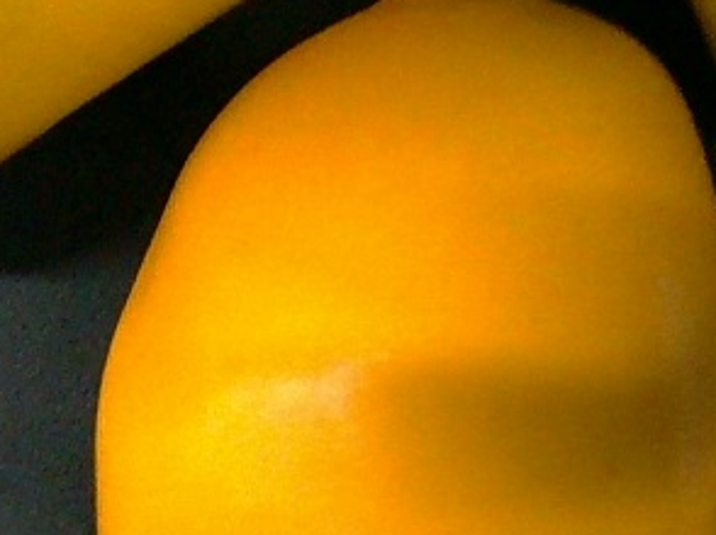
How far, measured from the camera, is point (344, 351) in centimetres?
7.2

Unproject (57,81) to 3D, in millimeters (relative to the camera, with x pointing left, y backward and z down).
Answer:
(25, -81, -15)

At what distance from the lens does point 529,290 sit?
7.3 cm

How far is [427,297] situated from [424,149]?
1.2cm

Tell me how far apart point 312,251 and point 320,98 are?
14mm

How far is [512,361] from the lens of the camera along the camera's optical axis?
0.072 m

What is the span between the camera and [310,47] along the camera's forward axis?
87 mm

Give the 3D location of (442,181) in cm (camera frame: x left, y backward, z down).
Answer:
(-0.6, -7.4, -0.6)

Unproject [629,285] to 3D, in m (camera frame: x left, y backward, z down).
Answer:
(-0.021, -0.075, 0.002)

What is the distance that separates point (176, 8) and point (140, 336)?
0.090 ft

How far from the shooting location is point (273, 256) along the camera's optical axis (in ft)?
0.247

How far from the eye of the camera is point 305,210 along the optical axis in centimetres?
7.6

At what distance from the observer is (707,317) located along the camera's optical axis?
0.078m

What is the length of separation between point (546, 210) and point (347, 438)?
0.075ft

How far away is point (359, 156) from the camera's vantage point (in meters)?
0.076

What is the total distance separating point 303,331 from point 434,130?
0.061 feet

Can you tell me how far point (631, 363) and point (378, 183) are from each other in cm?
2.4

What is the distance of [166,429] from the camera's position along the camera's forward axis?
0.248 ft
